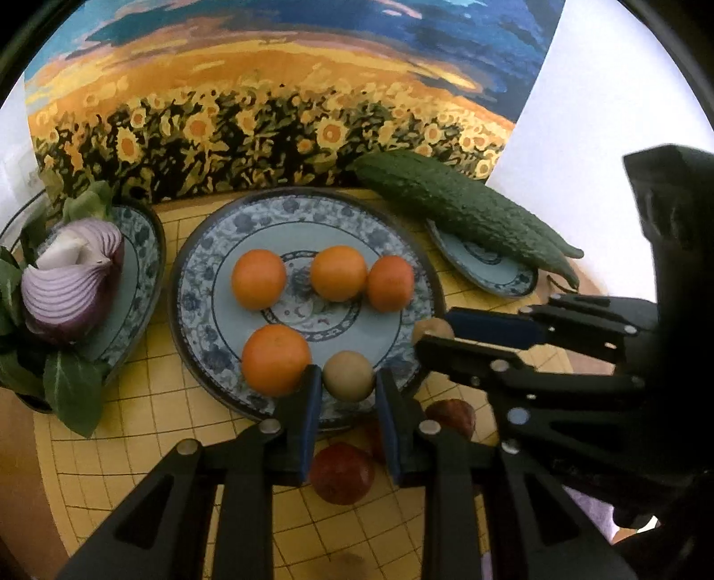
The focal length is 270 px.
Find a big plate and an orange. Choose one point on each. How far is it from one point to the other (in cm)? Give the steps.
Big plate: pixel (293, 222), depth: about 19.9 cm
Orange: pixel (276, 355), depth: about 11.9 cm
Gap in the image plane: about 8.6 cm
Depth gap = 19.9 - 11.9 = 8.0 cm
Total distance = sqrt(gap in the image plane^2 + depth gap^2) = sqrt(8.6^2 + 8.0^2) = 11.7 cm
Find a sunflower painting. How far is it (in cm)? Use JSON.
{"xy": [174, 99], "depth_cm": 12.7}
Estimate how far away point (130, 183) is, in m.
0.162
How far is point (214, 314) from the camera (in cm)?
14.9
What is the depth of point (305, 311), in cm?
16.7
